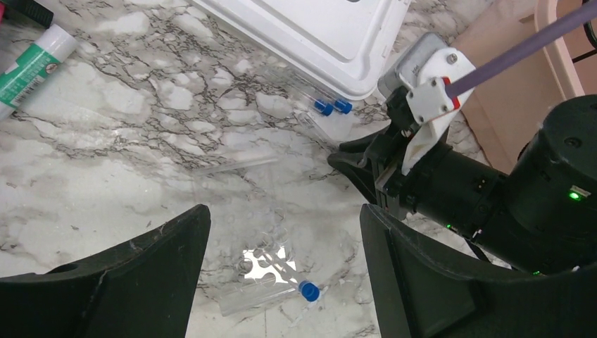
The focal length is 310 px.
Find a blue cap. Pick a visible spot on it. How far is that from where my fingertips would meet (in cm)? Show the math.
Where the fingertips would meet: at (286, 211), depth ≈ 14.9 cm
Blue cap: at (308, 291), depth ≈ 24.5 cm
Forward = object depth - fingertip depth = 24.5 - 14.9 = 9.6 cm
Right of the fingertips ≈ 1.3 cm
Down from the fingertips ≈ 7.7 cm
Total distance = √(forward² + right² + down²) = √(9.6² + 1.3² + 7.7²) = 12.4 cm
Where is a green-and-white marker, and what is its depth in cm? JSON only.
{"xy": [31, 67], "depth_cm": 22.1}
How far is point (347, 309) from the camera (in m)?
0.359
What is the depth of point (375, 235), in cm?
12.1
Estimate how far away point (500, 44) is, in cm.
30.2
